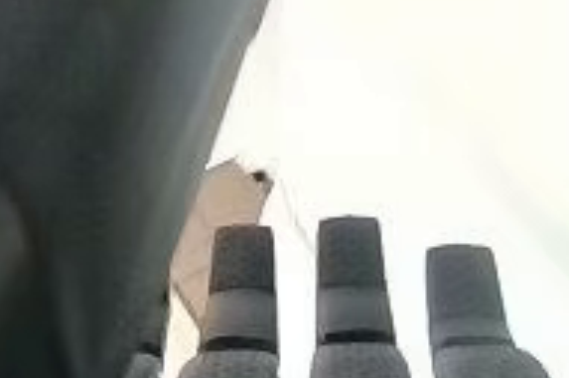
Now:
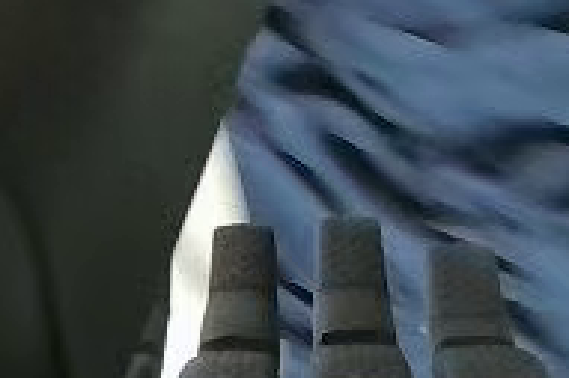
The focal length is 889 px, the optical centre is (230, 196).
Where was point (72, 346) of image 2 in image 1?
on the gripper
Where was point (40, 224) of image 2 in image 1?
on the gripper
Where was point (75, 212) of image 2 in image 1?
on the gripper
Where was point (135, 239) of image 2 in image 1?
on the gripper
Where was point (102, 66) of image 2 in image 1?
on the gripper
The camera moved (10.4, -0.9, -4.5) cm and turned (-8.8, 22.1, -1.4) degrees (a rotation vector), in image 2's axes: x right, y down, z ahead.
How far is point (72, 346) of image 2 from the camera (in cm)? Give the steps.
In image 1: it moves with the camera, so can't triangulate
Depth: about 6.0 cm
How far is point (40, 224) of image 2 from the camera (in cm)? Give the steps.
In image 1: it moves with the camera, so can't triangulate
Depth: about 5.6 cm
